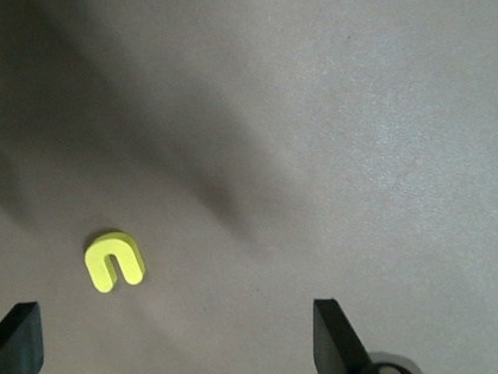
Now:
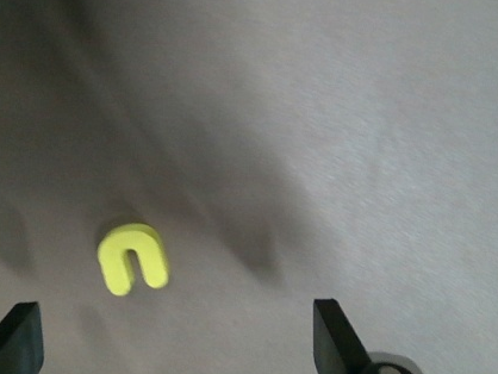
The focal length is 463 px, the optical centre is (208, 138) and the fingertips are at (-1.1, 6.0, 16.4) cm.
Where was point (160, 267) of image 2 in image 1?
[137, 268]
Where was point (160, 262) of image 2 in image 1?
[136, 264]
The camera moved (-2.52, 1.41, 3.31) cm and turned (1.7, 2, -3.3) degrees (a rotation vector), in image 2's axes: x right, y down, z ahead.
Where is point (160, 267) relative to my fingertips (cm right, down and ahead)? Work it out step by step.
In image 1: (137, 268)
Lens distortion: small
Corrected for the turn = (137, 268) rotated by (-1.7, -2, 3.3) degrees = (112, 279)
Parallax in x = 112 − 160 = -48 px
Pixels from centre = 112 − 208 = -96 px
Depth = (focal length × move right − pixels from centre × move ahead) / parallax = (463 × (-2.52) − (-96) × 3.31) / (-48) = (-1166.76 − (-317.76)) / (-48) = -849 / (-48) = 17.7 cm
Right of the camera = (x − centre x) × depth / focal length = (160 − 208) × 17.7 / 463 = -1.8 cm
Down from the camera = (y − centre y) × depth / focal length = (267 − 138) × 17.7 / 463 = 4.9 cm
From the fingertips = (right, down, depth) − fingertips = (-1.8, 4.9, 17.7) − (-1.1, 6.0, 16.4) = (-0.7, -1.1, 1.3) cm
Between the fingers? no
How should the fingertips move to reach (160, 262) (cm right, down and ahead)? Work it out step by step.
In image 1: (136, 264)
Lens distortion: small
Corrected for the turn = (136, 264) rotated by (-1.7, -2, 3.3) degrees = (111, 275)
Parallax in x = 111 − 160 = -49 px
Pixels from centre = 111 − 208 = -97 px
Depth = (focal length × move right − pixels from centre × move ahead) / parallax = (463 × (-2.52) − (-97) × 3.31) / (-49) = (-1166.76 − (-321.07)) / (-49) = -845.69 / (-49) = 17.3 cm
Right of the camera = (x − centre x) × depth / focal length = (160 − 208) × 17.3 / 463 = -1.8 cm
Down from the camera = (y − centre y) × depth / focal length = (262 − 138) × 17.3 / 463 = 4.6 cm
From the fingertips = (right, down, depth) − fingertips = (-1.8, 4.6, 17.3) − (-1.1, 6.0, 16.4) = (-0.7, -1.4, 0.9) cm
Between the fingers? maybe
